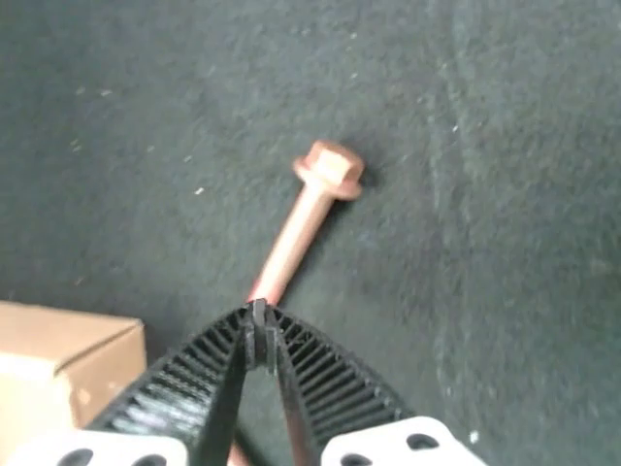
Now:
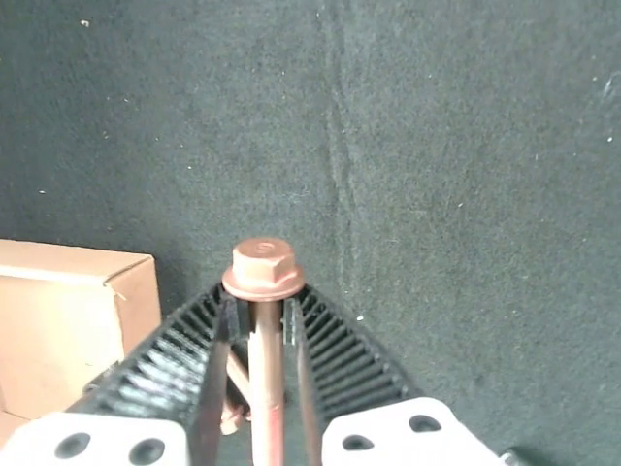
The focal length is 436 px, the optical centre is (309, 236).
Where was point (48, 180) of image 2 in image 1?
out of view
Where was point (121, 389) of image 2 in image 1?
on the gripper
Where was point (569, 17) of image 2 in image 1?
out of view
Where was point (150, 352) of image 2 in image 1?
on the gripper
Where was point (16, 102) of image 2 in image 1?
out of view
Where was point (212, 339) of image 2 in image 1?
on the gripper
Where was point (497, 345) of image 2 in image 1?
out of view
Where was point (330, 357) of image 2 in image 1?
on the gripper
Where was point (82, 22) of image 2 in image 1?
out of view
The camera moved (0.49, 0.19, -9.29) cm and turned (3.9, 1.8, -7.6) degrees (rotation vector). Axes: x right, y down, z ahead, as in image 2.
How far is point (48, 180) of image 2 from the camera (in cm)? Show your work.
Same point in image 1: out of view, so can't triangulate
Depth ≈ 31.4 cm
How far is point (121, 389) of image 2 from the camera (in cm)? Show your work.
Same point in image 1: it moves with the camera, so can't triangulate
Depth ≈ 8.8 cm
